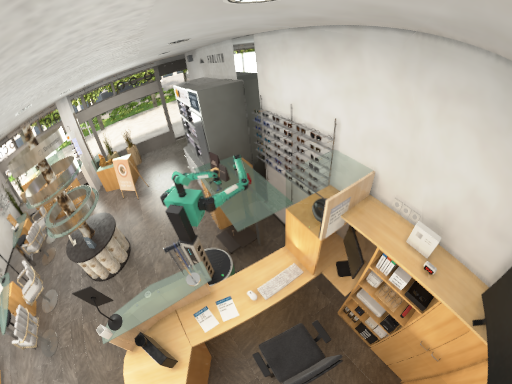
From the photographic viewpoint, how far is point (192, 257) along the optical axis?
2086 mm

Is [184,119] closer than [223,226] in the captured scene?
No

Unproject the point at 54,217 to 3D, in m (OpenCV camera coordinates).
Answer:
(-3.178, 0.402, 2.258)

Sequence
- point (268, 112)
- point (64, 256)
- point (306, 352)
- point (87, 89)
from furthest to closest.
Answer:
point (87, 89) → point (64, 256) → point (268, 112) → point (306, 352)

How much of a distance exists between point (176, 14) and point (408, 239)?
5.533ft

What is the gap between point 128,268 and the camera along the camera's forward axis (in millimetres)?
2807

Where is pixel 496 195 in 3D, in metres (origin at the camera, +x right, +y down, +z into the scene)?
(1.317, 0.019, 0.617)

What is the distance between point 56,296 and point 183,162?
4.319 metres

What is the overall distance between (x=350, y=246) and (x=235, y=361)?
5.617 ft

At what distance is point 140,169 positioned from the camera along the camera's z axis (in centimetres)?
527.0

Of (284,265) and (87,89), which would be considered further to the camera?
(87,89)

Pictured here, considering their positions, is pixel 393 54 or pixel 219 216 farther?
pixel 219 216

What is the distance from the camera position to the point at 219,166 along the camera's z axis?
258.2cm

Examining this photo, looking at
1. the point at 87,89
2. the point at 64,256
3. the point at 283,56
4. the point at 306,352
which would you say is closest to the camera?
the point at 306,352

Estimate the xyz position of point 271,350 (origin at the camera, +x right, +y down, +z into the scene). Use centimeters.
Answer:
(13.7, 139.7, 150.6)

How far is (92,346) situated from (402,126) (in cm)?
410.2

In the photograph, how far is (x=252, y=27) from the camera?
4.199 feet

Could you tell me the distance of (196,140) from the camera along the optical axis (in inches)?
140.43

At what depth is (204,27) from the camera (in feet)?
3.095

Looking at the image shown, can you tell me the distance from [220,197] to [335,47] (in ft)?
5.122

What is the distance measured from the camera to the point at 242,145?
311.1cm

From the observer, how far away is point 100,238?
8.412 feet

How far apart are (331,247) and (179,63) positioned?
236.52 inches
